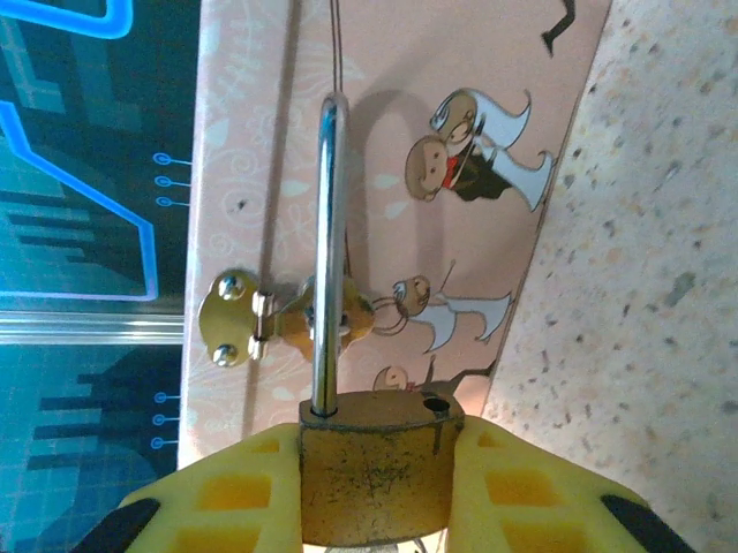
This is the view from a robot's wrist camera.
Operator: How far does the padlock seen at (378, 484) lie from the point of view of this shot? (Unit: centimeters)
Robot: Around 7.7 cm.
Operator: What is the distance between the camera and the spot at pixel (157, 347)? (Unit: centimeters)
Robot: Around 79.4 cm.
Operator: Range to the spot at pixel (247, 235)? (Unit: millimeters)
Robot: Around 82 mm.
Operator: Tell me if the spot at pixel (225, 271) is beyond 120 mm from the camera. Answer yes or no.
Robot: No.
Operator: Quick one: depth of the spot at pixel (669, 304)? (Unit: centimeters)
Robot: Around 8.5 cm.
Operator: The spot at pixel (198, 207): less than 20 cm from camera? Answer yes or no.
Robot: Yes.
